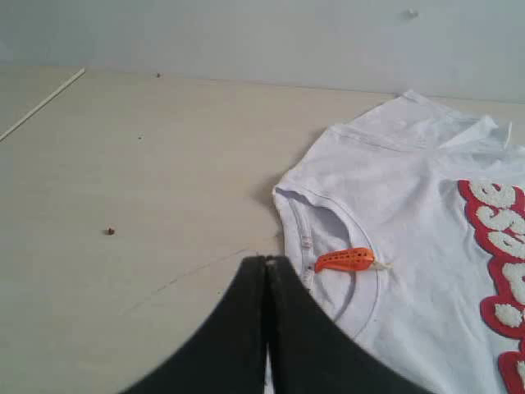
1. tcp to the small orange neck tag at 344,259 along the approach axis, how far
8 inches
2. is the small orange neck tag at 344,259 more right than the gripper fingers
yes
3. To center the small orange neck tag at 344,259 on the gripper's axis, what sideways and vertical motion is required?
3 inches to the right / 4 inches down
